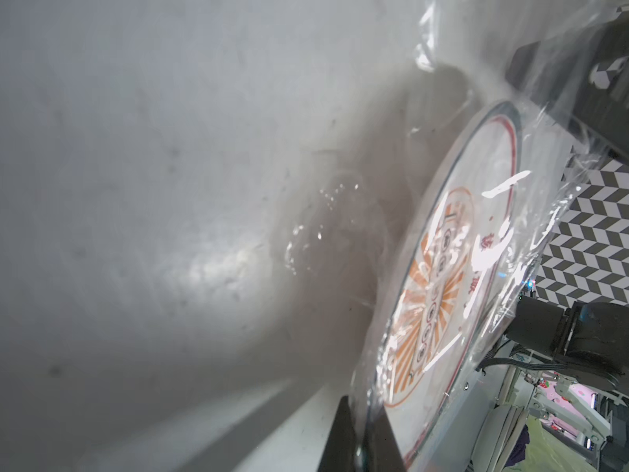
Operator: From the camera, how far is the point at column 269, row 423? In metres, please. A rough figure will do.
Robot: 0.09 m.
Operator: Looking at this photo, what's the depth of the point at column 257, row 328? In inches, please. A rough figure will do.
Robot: 3 in.
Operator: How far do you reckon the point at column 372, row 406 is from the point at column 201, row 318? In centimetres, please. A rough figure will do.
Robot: 5 cm.
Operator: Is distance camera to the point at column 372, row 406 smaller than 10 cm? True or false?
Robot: True.
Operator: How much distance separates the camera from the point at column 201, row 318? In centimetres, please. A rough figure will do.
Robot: 6 cm.
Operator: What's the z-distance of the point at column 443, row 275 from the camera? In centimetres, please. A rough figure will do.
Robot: 9 cm.
